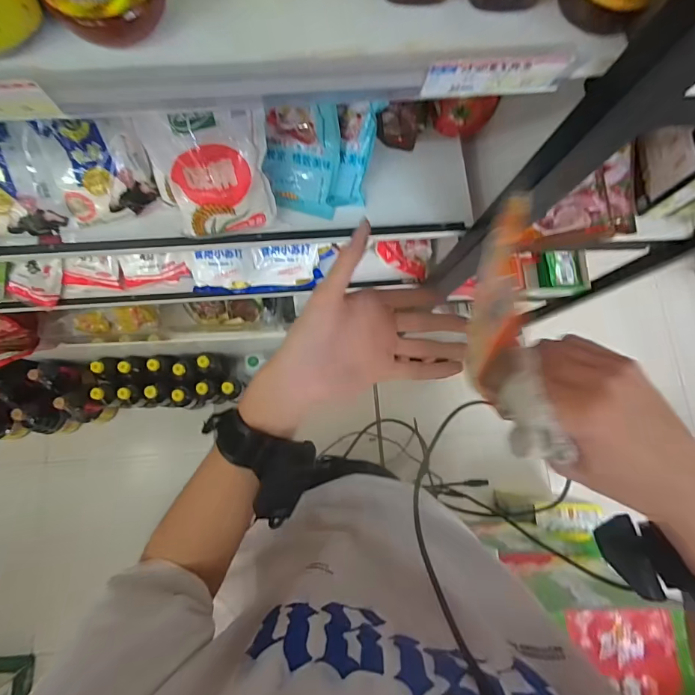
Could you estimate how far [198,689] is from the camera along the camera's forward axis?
254 millimetres

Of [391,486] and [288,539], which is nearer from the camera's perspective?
[288,539]

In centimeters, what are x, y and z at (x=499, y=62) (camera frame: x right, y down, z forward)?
(11.1, -21.2, 30.8)

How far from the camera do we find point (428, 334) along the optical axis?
376 mm

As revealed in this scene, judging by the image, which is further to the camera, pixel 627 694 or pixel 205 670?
pixel 627 694

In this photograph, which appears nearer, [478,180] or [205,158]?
[205,158]

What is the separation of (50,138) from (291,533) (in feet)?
1.80

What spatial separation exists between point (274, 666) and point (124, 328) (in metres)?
0.97

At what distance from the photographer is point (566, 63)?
310 mm

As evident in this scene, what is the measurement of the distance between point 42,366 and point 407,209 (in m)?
1.27

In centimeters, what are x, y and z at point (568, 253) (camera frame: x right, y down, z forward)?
(45.5, -19.9, 90.6)

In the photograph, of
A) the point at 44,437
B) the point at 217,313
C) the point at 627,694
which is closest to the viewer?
the point at 627,694

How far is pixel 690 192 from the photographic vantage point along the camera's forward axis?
1.958 feet

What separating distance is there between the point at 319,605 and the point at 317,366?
0.606 feet

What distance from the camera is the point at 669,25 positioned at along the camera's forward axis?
0.28 meters

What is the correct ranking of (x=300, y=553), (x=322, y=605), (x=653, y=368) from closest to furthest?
(x=322, y=605)
(x=300, y=553)
(x=653, y=368)

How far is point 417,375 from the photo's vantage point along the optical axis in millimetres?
381

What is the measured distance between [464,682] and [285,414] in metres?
0.21

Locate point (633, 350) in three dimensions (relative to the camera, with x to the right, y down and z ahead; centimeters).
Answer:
(113.0, 0.2, 178.0)

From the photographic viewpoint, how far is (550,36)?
1.076 feet

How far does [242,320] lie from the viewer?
105.7 cm

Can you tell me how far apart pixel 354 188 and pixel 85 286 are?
0.57m

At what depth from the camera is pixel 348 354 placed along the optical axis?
348 mm
